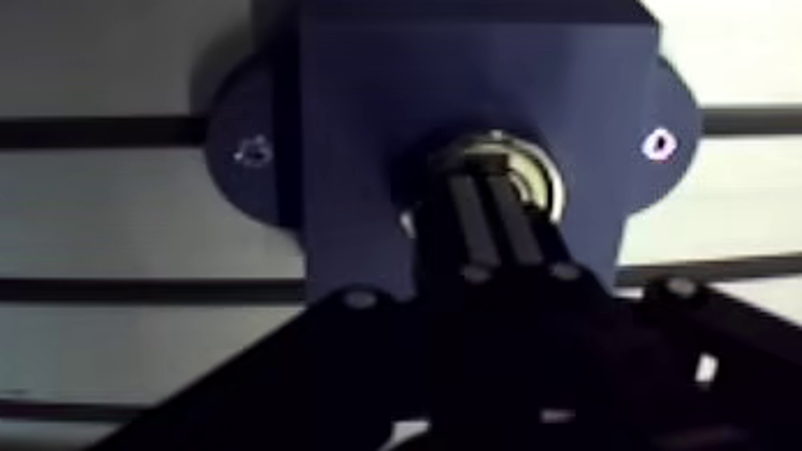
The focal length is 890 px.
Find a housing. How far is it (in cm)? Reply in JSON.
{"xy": [375, 79], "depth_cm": 17.7}
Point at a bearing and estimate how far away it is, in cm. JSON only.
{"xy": [511, 167], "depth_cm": 17.8}
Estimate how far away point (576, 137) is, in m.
0.184
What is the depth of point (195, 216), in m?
0.223
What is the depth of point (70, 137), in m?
0.216
